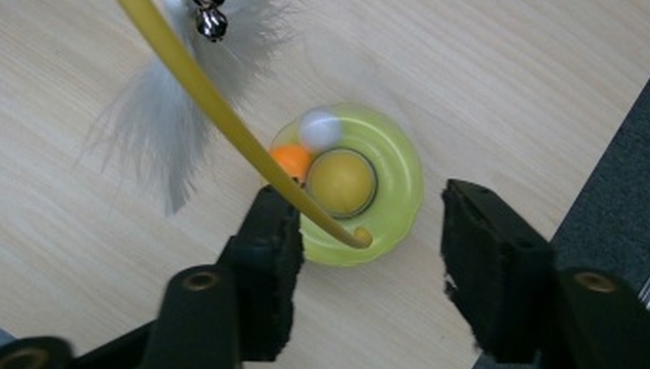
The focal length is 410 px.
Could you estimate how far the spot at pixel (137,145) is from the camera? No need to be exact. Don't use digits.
twenty-six centimetres
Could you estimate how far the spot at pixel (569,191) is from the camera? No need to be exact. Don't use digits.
twenty-eight centimetres
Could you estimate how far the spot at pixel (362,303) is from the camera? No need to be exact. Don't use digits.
twenty-seven centimetres
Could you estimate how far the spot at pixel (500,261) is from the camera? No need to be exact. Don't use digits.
seven centimetres
